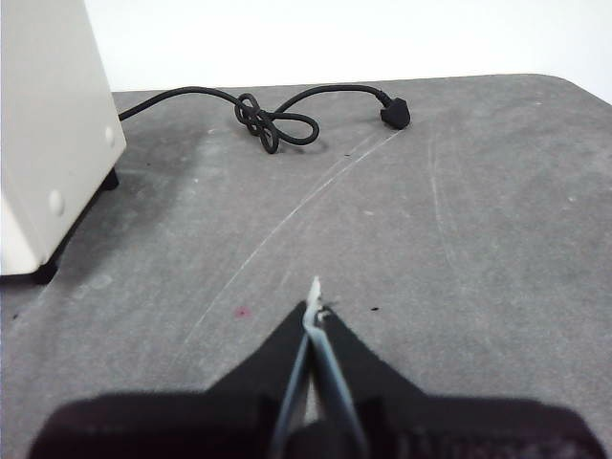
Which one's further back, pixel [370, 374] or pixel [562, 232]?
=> Pixel [562, 232].
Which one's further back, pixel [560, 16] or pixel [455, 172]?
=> Pixel [560, 16].
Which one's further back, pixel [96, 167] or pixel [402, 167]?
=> Pixel [402, 167].
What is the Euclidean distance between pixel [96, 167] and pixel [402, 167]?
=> 0.292 m.
